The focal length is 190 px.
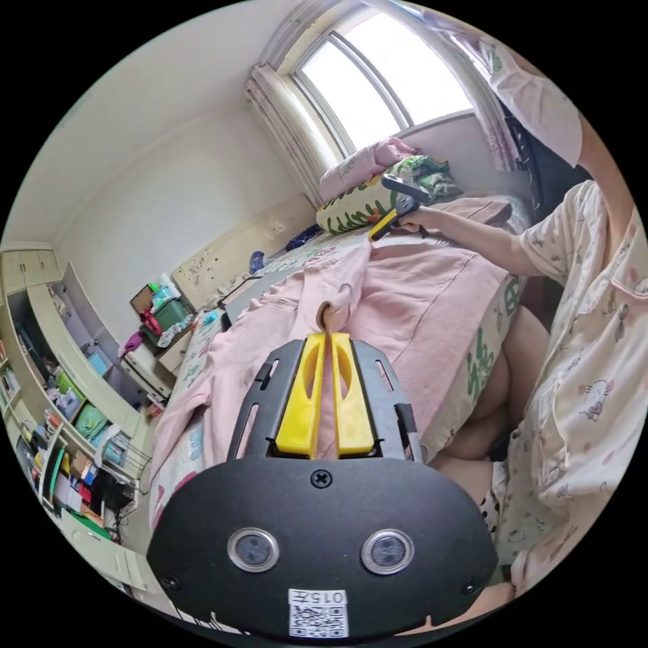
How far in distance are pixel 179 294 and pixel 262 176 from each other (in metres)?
2.535

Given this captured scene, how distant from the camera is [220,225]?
260.3 cm

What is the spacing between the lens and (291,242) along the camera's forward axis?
2788mm

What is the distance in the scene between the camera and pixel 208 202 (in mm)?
2371

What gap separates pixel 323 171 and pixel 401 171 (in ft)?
5.756

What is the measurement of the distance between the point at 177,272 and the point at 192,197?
1.302m

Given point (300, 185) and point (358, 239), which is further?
point (300, 185)

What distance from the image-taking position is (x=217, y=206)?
2474 millimetres

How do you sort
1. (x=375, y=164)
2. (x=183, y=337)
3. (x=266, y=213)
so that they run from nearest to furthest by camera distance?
(x=375, y=164) → (x=183, y=337) → (x=266, y=213)

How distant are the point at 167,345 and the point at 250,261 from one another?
6.087ft

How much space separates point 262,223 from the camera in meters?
2.916

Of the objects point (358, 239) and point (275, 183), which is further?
point (275, 183)

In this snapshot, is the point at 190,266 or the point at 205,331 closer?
the point at 205,331

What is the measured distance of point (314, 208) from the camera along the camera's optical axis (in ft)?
10.592

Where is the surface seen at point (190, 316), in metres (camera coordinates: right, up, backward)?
(-2.005, 0.214, -2.369)

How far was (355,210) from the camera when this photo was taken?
150.8cm

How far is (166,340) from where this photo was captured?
6.625ft

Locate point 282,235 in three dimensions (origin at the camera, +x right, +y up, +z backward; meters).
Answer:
(-0.794, 1.716, -3.086)

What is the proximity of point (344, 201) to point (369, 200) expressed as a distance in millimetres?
364

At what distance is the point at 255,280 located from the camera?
215.4cm

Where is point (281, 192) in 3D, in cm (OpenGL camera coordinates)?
(-84.1, 259.6, -292.4)

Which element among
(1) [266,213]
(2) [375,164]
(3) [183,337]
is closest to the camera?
(2) [375,164]

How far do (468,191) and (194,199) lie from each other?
12.454 feet
